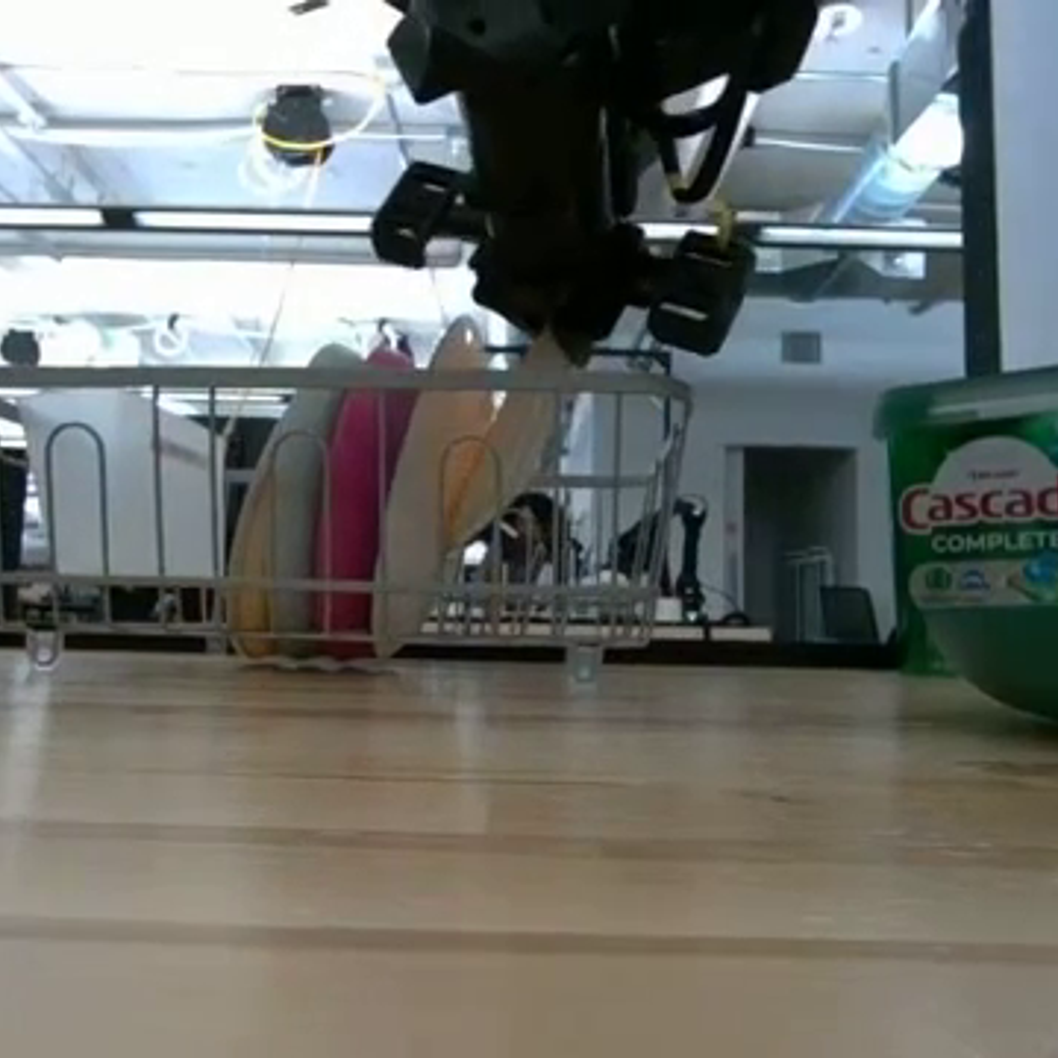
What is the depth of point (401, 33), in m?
0.35
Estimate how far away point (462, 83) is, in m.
0.34
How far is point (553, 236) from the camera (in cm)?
40.9
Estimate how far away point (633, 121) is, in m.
0.43
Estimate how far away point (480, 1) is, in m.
0.34
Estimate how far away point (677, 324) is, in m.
0.42
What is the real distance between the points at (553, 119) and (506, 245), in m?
0.08
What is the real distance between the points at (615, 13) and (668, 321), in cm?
12.4
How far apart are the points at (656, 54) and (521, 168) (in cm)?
6.5
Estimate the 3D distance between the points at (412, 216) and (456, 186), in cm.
2.6
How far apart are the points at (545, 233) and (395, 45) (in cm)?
9.6
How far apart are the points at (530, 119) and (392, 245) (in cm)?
13.0
